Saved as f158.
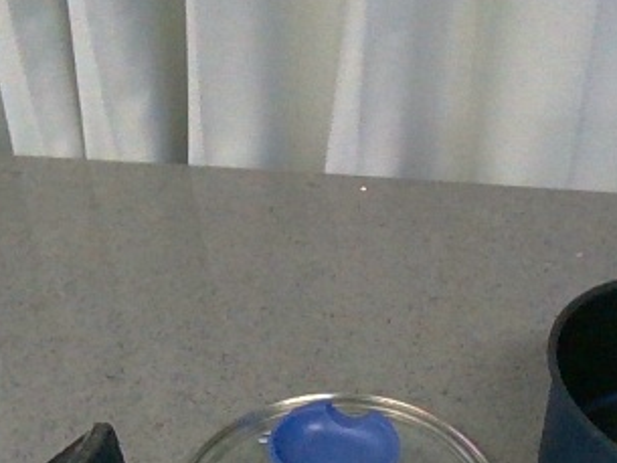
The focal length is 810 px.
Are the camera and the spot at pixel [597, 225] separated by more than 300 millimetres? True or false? true
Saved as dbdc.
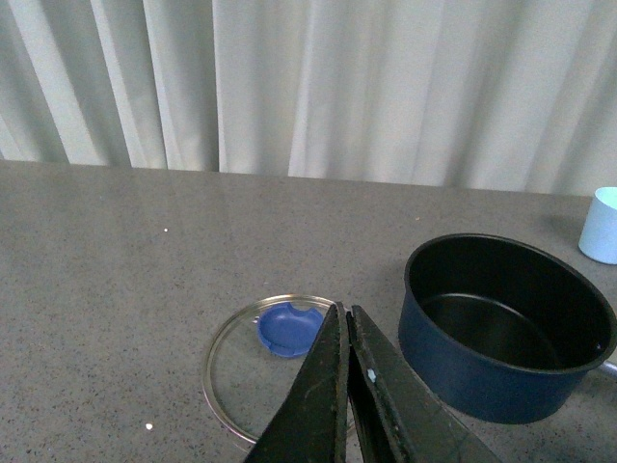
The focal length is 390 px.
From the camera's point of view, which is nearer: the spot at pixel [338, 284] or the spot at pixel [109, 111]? the spot at pixel [338, 284]
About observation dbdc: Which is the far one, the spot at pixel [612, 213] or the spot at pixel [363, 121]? the spot at pixel [363, 121]
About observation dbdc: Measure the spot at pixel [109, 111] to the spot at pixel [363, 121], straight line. 457 millimetres
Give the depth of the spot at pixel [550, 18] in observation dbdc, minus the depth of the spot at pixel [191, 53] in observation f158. -180 millimetres
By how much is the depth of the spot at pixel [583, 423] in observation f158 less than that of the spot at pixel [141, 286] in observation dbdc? 122 millimetres
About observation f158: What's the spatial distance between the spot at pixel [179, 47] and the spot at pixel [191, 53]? 52 millimetres
